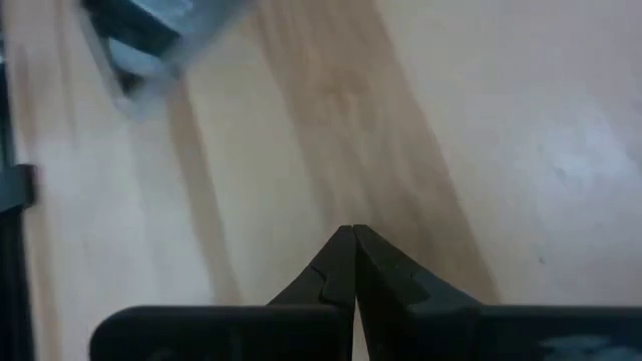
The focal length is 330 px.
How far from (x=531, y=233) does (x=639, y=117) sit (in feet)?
0.13

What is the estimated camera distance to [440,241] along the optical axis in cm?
10.2

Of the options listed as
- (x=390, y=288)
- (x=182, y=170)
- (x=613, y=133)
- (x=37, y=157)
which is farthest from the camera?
(x=37, y=157)

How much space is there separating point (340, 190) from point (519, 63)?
69 millimetres

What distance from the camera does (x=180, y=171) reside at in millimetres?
148

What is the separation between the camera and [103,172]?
0.555 feet

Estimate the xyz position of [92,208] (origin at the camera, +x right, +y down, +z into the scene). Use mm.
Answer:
(-120, 14, 169)

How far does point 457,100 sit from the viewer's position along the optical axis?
0.10 meters

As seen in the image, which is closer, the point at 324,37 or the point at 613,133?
the point at 613,133

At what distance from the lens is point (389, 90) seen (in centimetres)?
11.4

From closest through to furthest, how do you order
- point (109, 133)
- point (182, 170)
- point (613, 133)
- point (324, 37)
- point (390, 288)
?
point (390, 288)
point (613, 133)
point (324, 37)
point (182, 170)
point (109, 133)

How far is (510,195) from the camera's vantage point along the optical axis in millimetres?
96

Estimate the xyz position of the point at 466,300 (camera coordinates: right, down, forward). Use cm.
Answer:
(2.7, 2.2, 6.0)

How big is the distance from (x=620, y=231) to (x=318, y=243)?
87 millimetres

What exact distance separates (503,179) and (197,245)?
11.9cm

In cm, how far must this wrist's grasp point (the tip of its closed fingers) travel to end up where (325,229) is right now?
1.2

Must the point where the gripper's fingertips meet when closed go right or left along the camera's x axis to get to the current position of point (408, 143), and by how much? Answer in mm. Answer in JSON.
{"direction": "right", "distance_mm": 19}

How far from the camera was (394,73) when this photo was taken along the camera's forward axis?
4.48 inches

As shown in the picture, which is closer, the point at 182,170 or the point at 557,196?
the point at 557,196

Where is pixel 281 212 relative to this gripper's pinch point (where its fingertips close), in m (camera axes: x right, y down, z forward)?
(-0.026, -0.007, 0.016)

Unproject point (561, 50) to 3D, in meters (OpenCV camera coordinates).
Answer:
(0.071, -0.039, 0.095)

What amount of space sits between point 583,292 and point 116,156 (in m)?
0.20

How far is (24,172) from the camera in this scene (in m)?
0.19

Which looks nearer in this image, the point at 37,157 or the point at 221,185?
the point at 221,185

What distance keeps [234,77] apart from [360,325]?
4.39 inches

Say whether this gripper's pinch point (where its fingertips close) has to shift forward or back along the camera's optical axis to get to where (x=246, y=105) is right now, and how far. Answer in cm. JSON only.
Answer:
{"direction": "forward", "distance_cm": 2.8}

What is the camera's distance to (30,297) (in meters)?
0.18
